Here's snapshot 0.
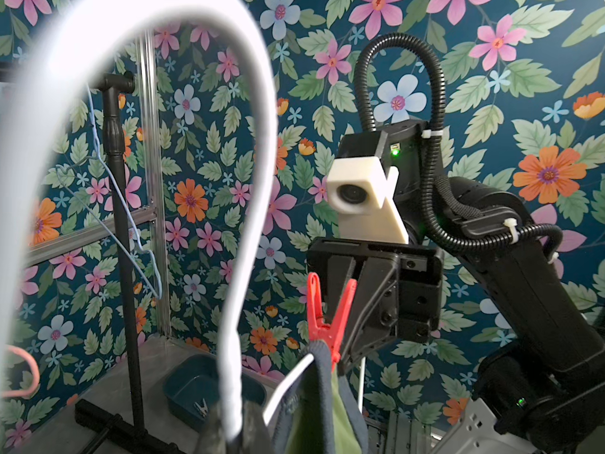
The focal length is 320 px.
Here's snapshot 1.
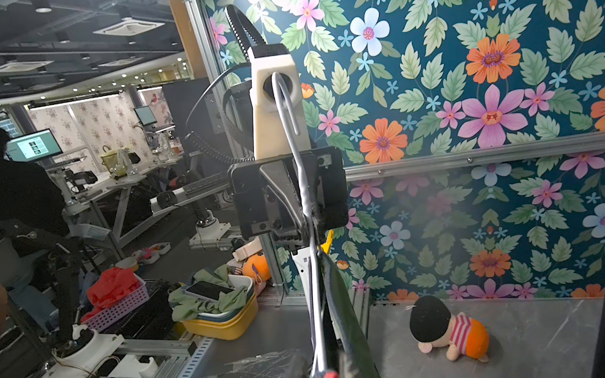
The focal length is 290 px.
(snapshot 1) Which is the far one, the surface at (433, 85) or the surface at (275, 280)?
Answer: surface at (275, 280)
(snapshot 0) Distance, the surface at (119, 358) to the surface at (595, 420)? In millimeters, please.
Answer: 992
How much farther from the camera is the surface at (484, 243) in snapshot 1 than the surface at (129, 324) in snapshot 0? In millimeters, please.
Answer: 255
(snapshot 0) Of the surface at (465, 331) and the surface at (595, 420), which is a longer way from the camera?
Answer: surface at (465, 331)
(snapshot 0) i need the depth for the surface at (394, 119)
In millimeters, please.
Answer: 664
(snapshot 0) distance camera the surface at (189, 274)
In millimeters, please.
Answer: 943
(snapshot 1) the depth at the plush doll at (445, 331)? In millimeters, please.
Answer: 662
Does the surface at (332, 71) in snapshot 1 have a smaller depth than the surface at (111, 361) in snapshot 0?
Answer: Yes
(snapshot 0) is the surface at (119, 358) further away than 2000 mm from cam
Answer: No
